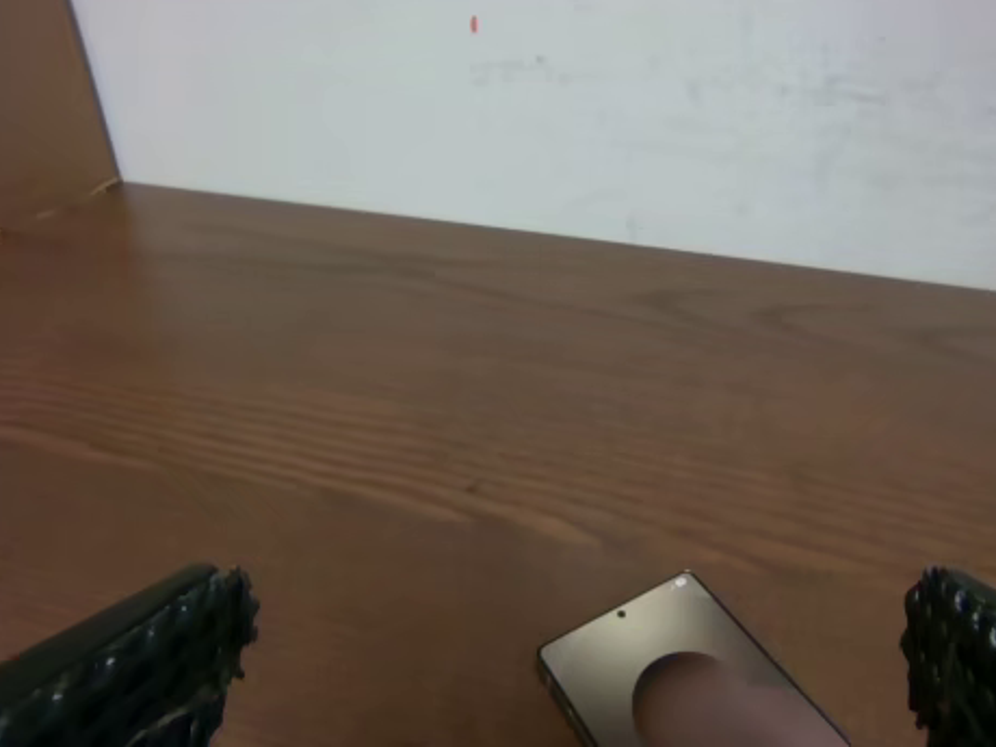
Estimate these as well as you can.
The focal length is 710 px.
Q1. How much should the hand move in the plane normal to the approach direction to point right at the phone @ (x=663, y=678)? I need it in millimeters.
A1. right by 31 millimeters, then down by 142 millimeters

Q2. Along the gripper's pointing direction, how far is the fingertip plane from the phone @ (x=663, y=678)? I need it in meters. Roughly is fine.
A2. 0.10 meters

